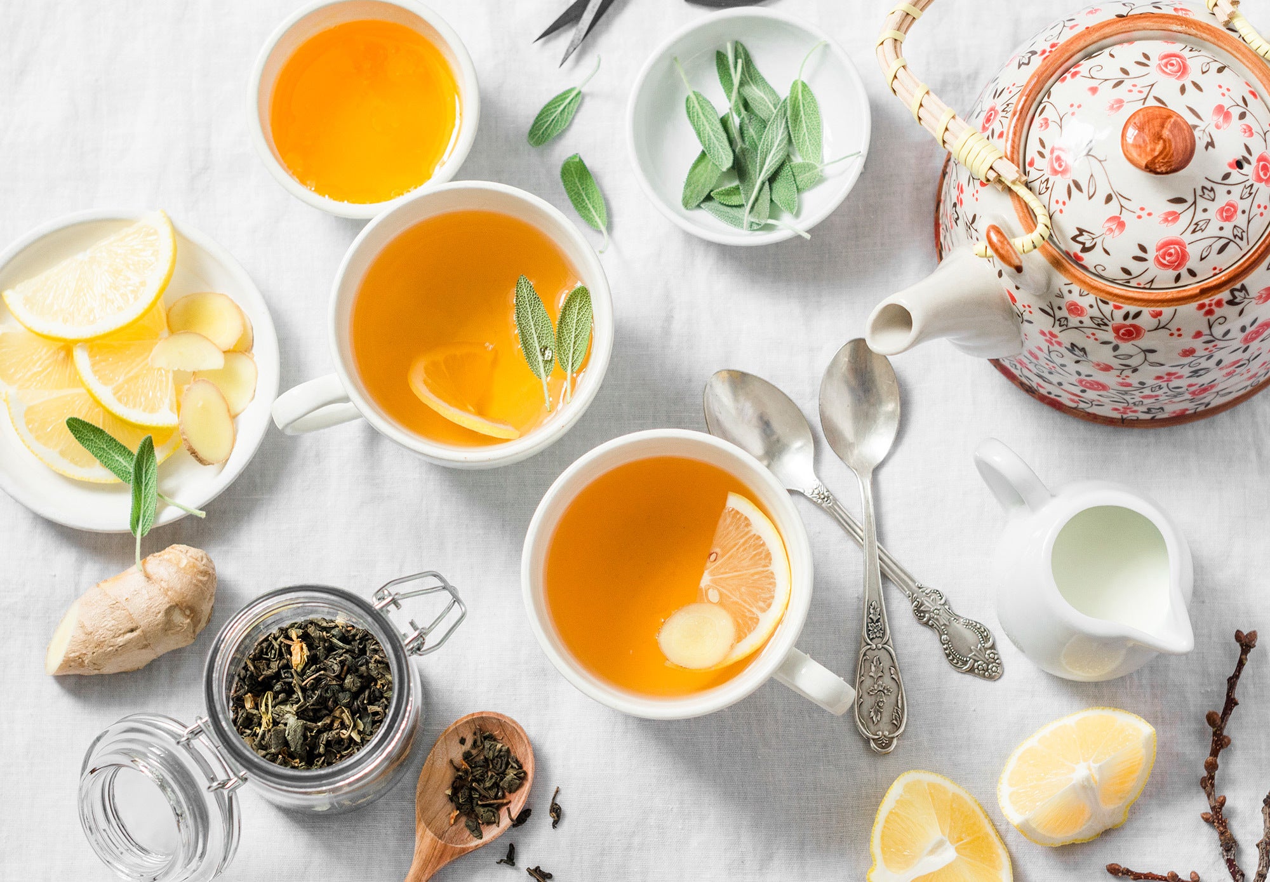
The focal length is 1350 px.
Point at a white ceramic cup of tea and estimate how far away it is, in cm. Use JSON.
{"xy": [347, 285], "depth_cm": 41.4}
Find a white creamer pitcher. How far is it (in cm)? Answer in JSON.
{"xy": [1086, 573], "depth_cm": 44.0}
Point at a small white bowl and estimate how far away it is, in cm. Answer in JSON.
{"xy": [778, 65], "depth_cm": 47.1}
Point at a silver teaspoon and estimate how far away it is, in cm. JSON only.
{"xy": [862, 453], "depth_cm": 45.9}
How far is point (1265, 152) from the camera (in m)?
0.357
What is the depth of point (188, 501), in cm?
45.2
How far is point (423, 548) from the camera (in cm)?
46.5
